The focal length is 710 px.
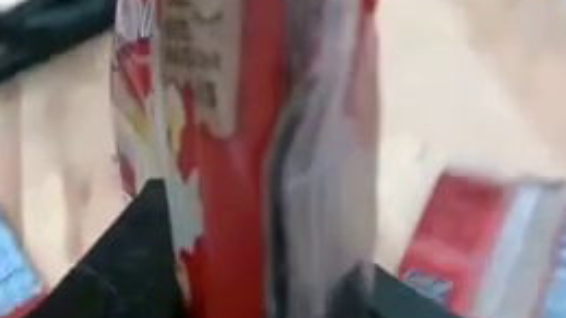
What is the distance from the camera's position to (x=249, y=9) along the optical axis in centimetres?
6.4

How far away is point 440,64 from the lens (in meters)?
0.457

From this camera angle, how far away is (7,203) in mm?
511

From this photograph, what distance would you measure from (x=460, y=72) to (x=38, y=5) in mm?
360

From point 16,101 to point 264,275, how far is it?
1.817 feet

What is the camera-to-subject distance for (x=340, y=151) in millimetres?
69

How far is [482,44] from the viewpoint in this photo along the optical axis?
455mm

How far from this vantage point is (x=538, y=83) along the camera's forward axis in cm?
42.9

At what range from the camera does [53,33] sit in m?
0.563

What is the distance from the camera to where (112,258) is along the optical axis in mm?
76

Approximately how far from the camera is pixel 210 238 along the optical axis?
6.9 cm

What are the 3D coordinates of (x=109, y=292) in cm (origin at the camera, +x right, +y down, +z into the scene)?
(-1.7, 1.3, 6.8)

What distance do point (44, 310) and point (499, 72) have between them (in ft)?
1.341

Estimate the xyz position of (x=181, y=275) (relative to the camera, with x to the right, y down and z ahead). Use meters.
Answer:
(-0.011, 0.012, 0.074)

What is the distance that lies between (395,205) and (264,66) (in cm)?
35.9

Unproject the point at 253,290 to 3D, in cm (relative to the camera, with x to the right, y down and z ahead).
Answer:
(-0.3, 1.2, 6.9)
